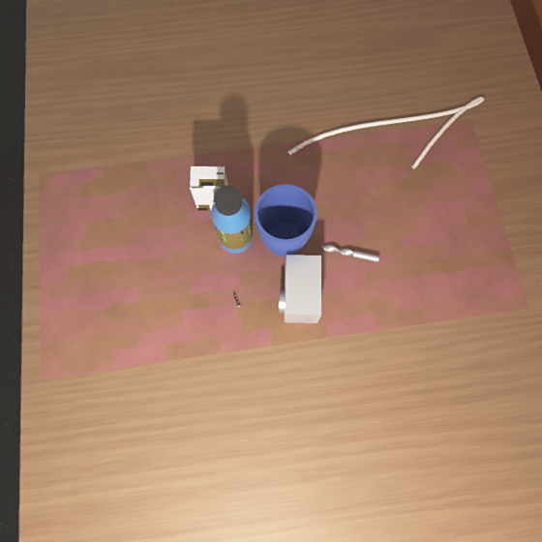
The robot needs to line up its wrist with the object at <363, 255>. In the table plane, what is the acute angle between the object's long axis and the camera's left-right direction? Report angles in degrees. 13
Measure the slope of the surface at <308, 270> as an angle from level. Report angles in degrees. 0
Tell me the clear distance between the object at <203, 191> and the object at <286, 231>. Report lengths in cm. 5
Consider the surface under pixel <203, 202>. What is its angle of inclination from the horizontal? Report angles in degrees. 90
